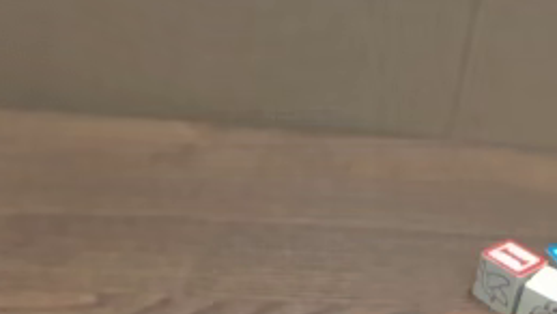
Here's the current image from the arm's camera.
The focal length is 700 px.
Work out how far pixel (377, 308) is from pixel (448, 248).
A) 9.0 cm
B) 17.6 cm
A
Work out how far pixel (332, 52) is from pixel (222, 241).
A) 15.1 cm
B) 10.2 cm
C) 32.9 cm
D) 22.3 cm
D
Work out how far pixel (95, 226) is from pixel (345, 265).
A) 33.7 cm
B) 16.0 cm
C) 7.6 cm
B
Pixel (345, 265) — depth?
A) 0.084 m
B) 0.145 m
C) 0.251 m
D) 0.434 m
D
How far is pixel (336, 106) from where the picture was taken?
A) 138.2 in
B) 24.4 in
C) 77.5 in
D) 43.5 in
B
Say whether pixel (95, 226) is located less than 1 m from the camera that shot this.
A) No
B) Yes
B
